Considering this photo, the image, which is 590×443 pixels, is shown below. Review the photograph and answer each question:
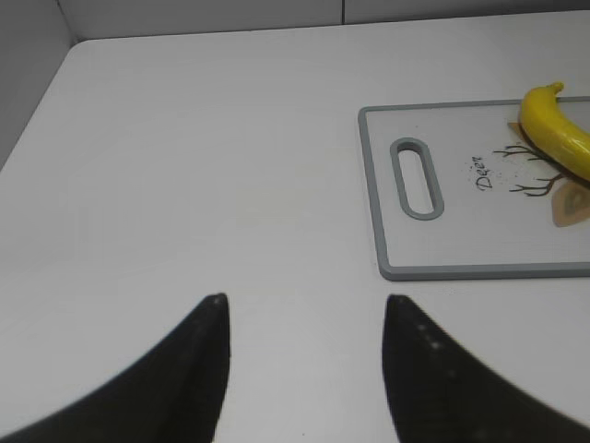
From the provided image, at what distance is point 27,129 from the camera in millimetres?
548

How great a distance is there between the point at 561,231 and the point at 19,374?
0.465 meters

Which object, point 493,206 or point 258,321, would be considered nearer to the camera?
point 258,321

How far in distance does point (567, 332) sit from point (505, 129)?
0.230 metres

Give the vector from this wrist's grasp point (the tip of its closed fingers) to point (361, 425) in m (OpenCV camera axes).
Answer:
(0.042, 0.119, 0.196)

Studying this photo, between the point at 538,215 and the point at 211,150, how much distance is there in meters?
0.336

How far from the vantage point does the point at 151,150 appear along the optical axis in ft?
1.675

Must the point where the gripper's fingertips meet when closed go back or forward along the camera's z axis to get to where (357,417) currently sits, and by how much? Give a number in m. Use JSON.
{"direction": "forward", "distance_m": 0.199}

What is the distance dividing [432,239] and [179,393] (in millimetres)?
358

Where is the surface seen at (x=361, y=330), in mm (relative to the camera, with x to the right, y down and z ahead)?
(51, 98, 360)

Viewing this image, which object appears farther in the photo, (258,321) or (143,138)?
(143,138)

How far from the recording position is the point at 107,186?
478mm

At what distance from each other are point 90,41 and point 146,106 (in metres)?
0.200

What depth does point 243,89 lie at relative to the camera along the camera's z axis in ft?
1.887

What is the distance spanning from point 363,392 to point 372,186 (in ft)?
0.655

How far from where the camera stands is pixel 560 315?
360 millimetres

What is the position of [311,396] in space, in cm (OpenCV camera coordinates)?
(1.0, 13.7, 33.0)

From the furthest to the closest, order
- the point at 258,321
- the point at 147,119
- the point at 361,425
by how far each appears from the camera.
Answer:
the point at 147,119, the point at 258,321, the point at 361,425

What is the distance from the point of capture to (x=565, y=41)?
60.1cm

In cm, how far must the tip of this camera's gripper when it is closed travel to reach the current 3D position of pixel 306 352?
24.5

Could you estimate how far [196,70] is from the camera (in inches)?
23.95

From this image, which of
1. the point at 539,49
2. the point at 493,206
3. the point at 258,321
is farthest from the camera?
the point at 539,49

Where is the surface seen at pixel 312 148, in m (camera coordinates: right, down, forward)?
(0.016, -0.065, 0.499)

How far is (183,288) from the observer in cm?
39.4

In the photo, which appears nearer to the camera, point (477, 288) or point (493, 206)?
point (477, 288)

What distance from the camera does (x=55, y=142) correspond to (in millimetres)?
528

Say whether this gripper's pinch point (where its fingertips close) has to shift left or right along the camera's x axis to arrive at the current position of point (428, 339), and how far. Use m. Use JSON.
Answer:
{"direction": "right", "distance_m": 0.024}
